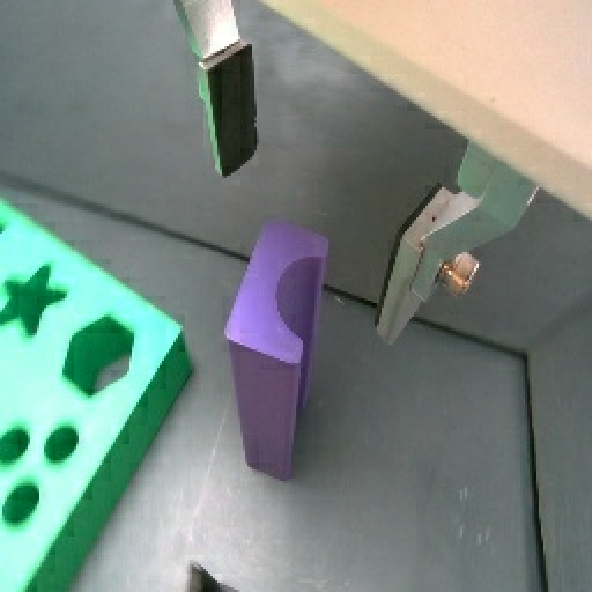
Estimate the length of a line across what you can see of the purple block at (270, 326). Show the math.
Physical size ≈ 15.3 cm
Endpoints: (251, 466), (286, 222)
Size in pixels = √((286 − 251)² + (466 − 222)²) = 246 px
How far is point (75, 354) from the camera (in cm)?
27.6
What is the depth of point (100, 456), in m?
0.234
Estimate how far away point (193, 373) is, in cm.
31.7
